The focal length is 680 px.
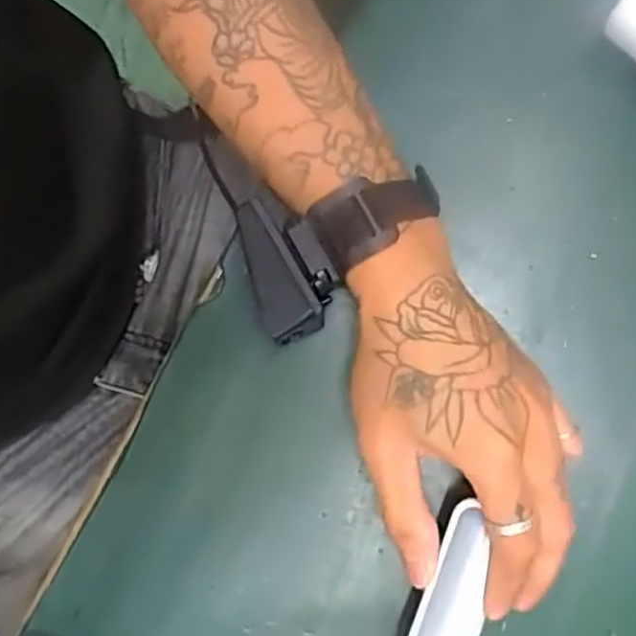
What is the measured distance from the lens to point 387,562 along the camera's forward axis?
1.166 feet

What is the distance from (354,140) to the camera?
0.317m

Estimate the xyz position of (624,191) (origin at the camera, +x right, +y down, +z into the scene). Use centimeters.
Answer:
(17.0, -7.0, 35.4)

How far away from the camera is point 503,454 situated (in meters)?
0.284

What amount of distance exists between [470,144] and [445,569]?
21.6 cm

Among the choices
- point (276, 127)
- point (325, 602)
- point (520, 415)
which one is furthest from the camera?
point (325, 602)

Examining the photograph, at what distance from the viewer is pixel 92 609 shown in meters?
0.365

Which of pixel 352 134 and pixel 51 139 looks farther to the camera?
pixel 51 139

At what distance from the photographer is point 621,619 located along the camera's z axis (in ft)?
1.124

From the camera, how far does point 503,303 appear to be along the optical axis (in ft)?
1.177

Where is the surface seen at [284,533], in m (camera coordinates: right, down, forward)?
(-0.014, 0.107, 0.365)

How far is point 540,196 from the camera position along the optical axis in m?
0.360

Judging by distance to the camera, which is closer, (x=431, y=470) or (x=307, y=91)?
(x=307, y=91)

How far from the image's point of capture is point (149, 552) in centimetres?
36.9

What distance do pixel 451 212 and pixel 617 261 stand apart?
95 millimetres

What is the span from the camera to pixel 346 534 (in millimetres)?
360

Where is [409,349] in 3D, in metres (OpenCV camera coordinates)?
(0.042, 0.013, 0.303)

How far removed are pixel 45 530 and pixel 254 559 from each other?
216 millimetres

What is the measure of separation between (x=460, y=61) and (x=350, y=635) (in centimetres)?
30.7

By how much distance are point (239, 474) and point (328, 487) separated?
0.047m

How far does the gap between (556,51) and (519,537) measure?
25.8 centimetres

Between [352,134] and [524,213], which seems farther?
[524,213]

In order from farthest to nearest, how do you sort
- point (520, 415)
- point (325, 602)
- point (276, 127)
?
1. point (325, 602)
2. point (276, 127)
3. point (520, 415)
